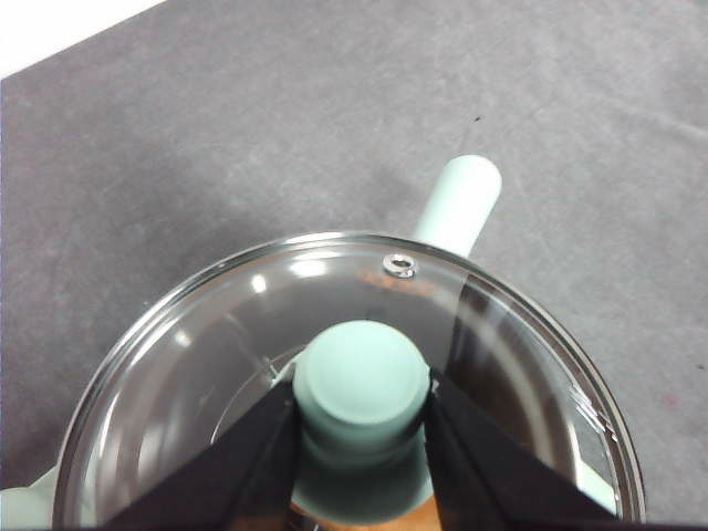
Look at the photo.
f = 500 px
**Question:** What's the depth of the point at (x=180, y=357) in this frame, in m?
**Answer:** Roughly 0.165 metres from the viewpoint.

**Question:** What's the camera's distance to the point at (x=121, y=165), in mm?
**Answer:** Approximately 383 millimetres.

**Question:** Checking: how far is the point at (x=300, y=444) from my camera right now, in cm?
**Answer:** Estimated at 11.4 centimetres.

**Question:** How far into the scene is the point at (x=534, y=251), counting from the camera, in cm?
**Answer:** The point at (x=534, y=251) sits about 37.9 centimetres away.

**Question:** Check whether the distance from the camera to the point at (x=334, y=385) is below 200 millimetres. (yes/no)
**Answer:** yes

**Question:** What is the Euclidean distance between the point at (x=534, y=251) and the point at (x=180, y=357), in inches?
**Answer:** About 11.3 inches.

